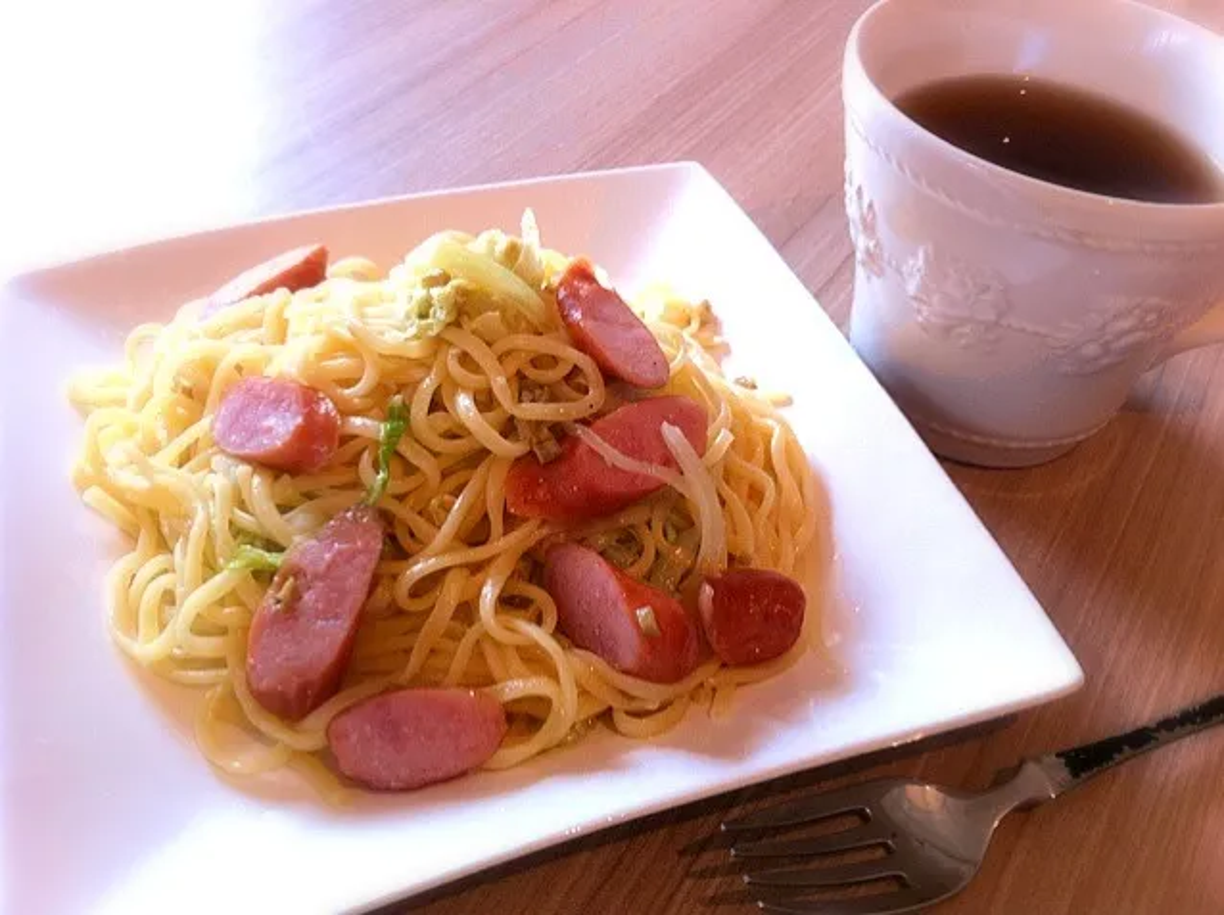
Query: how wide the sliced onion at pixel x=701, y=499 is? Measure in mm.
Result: about 6 mm
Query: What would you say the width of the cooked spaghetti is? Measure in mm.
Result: about 171 mm
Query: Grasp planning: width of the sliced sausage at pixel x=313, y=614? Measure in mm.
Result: about 21 mm
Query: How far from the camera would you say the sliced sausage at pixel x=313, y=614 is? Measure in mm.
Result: about 357 mm
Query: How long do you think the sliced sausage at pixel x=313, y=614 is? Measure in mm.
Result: about 47 mm
